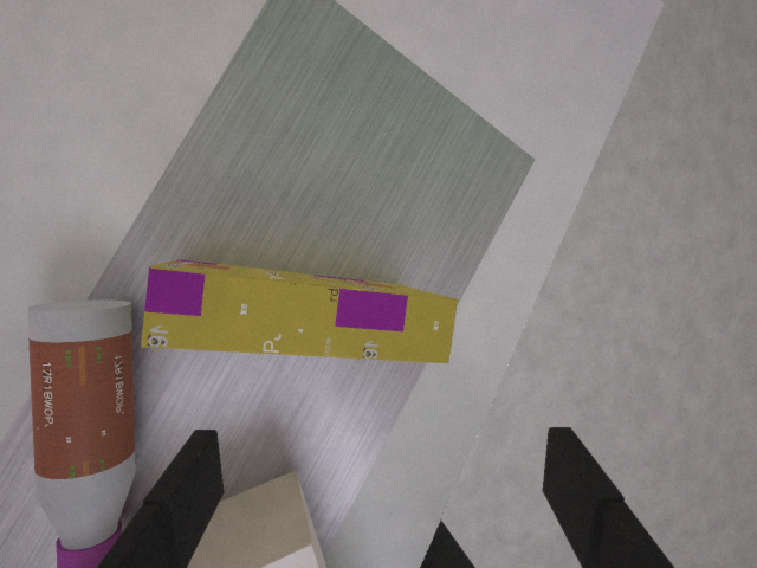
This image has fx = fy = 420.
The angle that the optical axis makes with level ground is 72°.
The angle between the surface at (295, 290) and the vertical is 89°.
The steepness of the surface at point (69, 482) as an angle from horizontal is 3°.
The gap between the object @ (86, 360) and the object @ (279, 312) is 0.7 inches.
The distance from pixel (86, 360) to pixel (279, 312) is 4.1 inches.
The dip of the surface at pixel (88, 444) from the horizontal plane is 19°.
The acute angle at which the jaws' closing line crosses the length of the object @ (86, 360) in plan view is 88°.
